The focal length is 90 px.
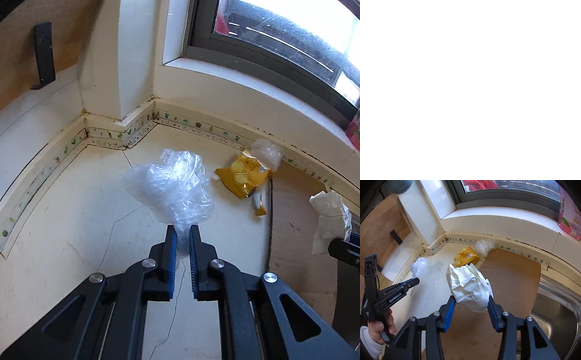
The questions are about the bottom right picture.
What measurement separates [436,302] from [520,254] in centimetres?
29.0

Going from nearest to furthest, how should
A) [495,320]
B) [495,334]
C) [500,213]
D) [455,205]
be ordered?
[495,320], [495,334], [500,213], [455,205]

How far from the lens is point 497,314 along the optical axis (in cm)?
7.4

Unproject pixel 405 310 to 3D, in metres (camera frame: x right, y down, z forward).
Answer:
(-0.252, 0.136, 0.235)

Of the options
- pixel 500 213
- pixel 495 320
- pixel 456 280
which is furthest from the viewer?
pixel 500 213

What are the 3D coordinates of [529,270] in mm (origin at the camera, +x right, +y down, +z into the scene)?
(154, -11, 184)

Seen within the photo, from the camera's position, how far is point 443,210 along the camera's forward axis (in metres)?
0.293

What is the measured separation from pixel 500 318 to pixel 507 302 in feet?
0.347

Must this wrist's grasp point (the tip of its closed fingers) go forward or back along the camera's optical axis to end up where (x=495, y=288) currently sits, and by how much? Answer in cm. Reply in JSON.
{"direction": "forward", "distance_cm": 5.9}

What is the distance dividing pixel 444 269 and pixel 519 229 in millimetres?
266

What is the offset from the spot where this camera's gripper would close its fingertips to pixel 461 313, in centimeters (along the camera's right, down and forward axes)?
(-2.2, 5.0, 4.8)

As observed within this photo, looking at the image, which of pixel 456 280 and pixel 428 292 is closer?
pixel 456 280

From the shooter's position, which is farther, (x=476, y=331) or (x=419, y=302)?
(x=419, y=302)

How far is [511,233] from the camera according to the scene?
0.660ft

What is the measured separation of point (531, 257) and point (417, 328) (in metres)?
0.294

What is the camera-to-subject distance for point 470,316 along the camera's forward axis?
0.552ft

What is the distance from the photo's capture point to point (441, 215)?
0.976ft

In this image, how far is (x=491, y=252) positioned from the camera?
251mm

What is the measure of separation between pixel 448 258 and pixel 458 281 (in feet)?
0.724

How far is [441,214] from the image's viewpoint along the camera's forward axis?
297 mm

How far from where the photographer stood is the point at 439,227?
335 millimetres

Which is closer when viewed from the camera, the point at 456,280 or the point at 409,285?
the point at 456,280

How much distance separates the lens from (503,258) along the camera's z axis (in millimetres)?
227

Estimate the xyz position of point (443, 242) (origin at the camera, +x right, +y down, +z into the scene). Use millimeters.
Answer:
(-133, -158, 376)

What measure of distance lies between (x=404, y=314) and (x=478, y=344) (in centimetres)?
29.0

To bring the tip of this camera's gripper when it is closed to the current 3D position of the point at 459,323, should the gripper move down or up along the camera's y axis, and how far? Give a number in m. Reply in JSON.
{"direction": "down", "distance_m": 0.071}

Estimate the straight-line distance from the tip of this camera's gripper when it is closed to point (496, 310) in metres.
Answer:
0.055
